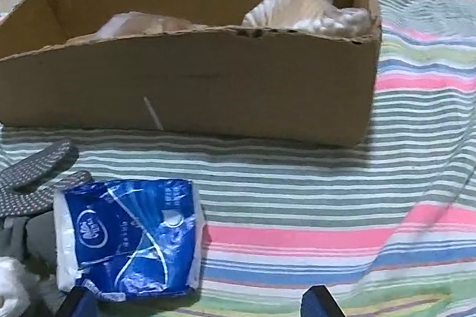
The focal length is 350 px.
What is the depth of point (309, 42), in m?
0.120
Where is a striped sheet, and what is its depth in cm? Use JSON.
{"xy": [463, 188], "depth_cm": 14.2}
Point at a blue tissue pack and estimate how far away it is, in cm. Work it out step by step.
Pixel: (130, 240)
Edges: (57, 243), (201, 236)
Apparent size = √((201 − 57)² + (243 − 236)²) = 144 px
Real size ≈ 7.3 cm
Depth = focal length × real size / apparent size = 350 × 7.3 / 144 = 17.7 cm
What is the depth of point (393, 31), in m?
0.217
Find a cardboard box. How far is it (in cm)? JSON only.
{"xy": [193, 85], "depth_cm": 16.0}
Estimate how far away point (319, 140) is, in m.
0.170
